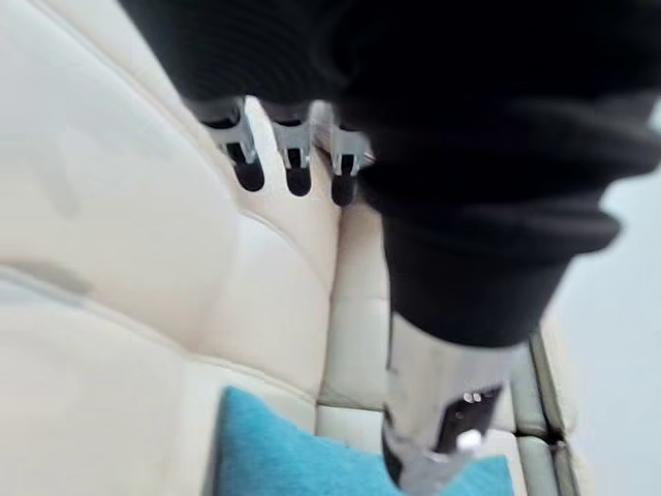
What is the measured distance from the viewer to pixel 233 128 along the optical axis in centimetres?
12.6

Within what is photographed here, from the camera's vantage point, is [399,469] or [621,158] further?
[399,469]

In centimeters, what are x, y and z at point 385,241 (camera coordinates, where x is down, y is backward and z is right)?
(-0.4, -6.9, 1.0)

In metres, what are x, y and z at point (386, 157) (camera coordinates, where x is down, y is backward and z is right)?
(-0.019, -0.058, 0.009)

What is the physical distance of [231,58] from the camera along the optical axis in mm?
65

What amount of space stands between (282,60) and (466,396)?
8.5cm

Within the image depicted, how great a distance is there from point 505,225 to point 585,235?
14 millimetres

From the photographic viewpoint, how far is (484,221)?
0.170 ft

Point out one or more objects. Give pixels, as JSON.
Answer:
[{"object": "blue cushion", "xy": [301, 460]}]

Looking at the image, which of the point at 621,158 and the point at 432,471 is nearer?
the point at 621,158

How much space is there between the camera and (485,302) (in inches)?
2.43

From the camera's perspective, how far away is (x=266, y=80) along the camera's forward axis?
6.8 cm

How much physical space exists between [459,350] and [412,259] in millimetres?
24

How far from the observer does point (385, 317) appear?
0.60 m

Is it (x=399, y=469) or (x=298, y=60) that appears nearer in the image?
(x=298, y=60)

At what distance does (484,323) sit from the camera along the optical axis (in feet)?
0.21

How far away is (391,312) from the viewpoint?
7.7cm
